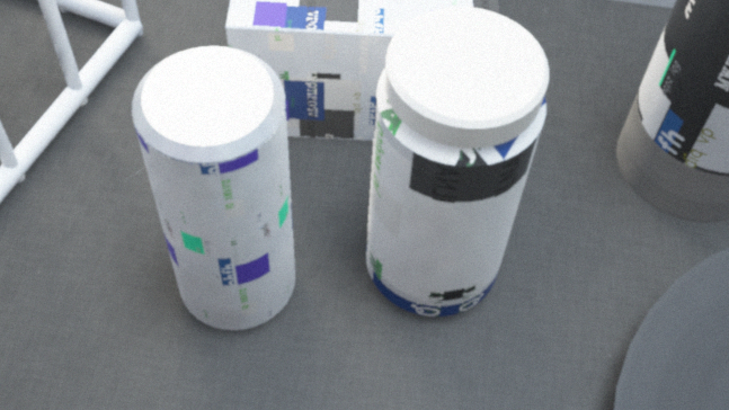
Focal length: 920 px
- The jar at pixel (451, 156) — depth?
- 13 in
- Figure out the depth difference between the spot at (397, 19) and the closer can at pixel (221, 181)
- 4 in
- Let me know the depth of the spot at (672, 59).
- 16 in
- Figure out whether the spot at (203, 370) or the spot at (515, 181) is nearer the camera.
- the spot at (515, 181)
